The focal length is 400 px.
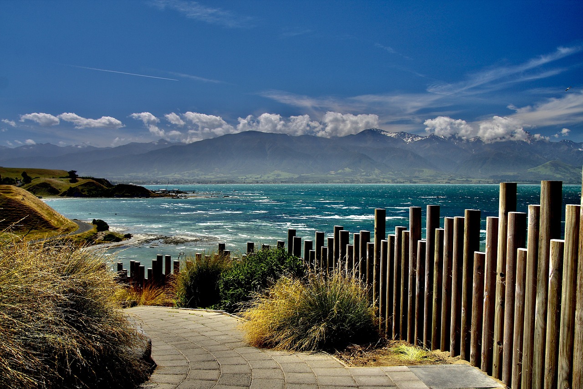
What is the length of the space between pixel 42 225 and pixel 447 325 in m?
15.4

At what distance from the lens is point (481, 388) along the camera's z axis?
341cm

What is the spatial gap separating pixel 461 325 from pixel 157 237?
91.0 feet

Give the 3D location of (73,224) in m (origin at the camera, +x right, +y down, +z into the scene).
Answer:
(-11.19, 1.54, 20.30)

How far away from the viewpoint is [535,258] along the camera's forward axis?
128 inches

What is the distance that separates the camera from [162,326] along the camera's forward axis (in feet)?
18.9

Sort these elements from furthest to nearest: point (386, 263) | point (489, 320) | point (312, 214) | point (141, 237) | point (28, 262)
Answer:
point (312, 214) > point (141, 237) > point (386, 263) > point (489, 320) > point (28, 262)

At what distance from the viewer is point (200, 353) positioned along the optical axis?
4.42 meters

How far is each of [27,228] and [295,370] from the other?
14266 mm

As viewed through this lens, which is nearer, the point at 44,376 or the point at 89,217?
the point at 44,376

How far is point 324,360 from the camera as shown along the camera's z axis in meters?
4.15

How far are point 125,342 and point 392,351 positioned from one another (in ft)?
9.48

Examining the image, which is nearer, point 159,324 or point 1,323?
point 1,323

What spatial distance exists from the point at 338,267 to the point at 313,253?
112 centimetres

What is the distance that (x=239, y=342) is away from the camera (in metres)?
4.91

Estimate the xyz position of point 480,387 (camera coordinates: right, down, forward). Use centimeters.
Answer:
(163, 166, 342)

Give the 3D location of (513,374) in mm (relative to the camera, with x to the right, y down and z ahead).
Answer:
(1919, 1558, 3432)

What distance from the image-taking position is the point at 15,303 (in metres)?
2.77

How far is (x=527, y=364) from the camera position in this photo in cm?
327

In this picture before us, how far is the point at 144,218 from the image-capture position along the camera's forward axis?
4697 cm

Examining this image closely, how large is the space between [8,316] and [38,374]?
47 cm

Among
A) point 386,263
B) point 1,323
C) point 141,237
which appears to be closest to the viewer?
point 1,323

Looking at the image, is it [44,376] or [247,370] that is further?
[247,370]
